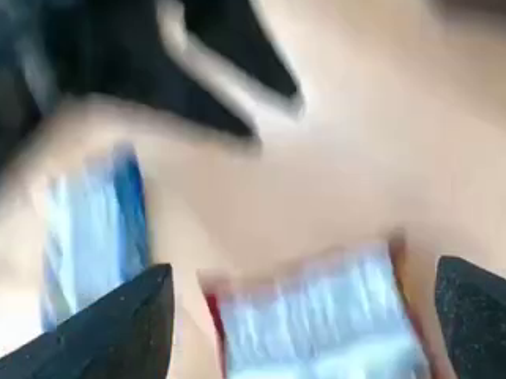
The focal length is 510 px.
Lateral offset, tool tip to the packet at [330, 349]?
Probably 1.1in to the right.
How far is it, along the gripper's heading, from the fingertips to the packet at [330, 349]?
Estimated 5.4in.
